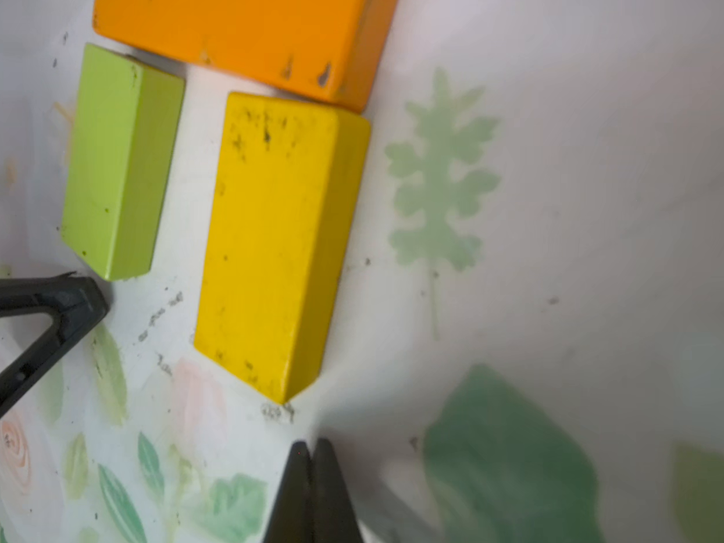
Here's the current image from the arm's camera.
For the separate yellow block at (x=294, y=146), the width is 1.2 inches.
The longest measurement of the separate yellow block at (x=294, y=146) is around 2.3 inches.
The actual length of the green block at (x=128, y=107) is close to 2.3 inches.
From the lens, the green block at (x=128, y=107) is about 4.1 inches away.
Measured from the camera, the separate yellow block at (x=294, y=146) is 3.0 inches away.
